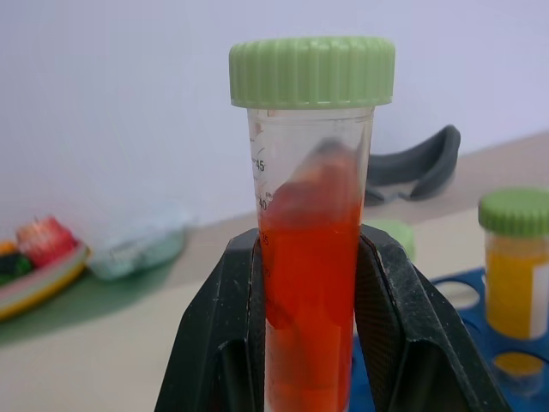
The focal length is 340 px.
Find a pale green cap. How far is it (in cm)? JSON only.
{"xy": [305, 72], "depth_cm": 6.0}
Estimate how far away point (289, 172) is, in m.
0.070
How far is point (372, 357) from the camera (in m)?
0.070
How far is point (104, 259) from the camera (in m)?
0.484
